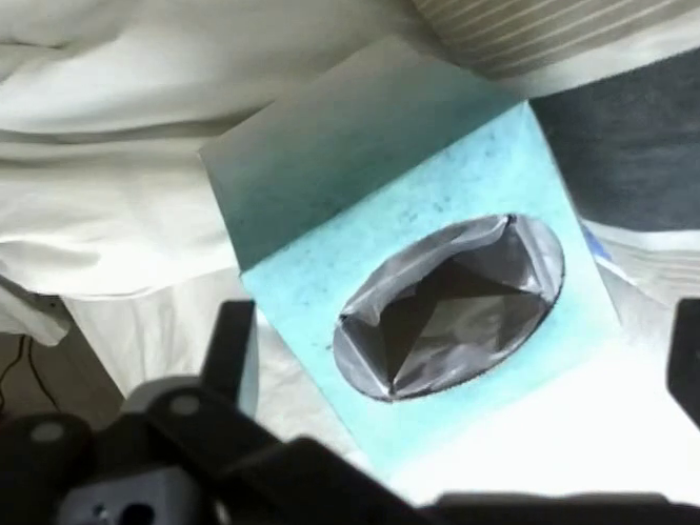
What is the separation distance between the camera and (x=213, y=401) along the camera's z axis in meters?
0.116

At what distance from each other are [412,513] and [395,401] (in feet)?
0.660

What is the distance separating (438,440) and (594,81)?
0.460ft

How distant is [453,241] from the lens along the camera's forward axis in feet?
0.864

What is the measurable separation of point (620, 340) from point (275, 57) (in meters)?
0.203

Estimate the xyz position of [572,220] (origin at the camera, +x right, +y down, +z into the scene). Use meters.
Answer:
(0.078, -0.015, 0.273)

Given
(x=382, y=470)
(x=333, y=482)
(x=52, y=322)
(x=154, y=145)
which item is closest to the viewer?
(x=333, y=482)

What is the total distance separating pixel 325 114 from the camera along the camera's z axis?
298 mm

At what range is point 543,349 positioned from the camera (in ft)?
0.952

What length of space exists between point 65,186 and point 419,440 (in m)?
0.207

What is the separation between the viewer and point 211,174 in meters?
0.304

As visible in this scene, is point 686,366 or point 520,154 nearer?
point 686,366

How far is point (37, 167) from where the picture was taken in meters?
0.375

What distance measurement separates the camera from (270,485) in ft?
0.295

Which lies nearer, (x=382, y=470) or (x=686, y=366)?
(x=686, y=366)

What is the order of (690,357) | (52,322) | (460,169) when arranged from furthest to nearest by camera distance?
(52,322)
(460,169)
(690,357)

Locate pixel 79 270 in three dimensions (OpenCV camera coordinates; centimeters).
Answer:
(-13.5, 0.4, 38.1)

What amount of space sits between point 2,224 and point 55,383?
2.361 feet

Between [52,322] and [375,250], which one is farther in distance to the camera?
[52,322]

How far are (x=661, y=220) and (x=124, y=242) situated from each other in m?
0.240

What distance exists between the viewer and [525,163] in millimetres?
257

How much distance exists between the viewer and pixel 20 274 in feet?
1.283

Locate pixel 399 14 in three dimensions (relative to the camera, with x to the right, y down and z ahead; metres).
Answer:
(0.024, -0.124, 0.381)
